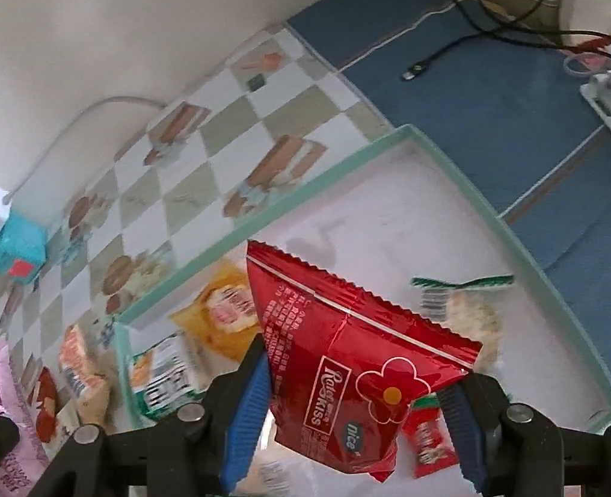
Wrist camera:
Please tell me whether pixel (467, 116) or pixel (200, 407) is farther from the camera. Pixel (467, 116)
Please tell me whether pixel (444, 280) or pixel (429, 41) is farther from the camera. Pixel (429, 41)
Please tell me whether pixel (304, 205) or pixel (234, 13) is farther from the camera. Pixel (234, 13)
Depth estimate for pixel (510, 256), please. 0.195m
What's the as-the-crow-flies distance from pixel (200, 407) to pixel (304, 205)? 0.205m
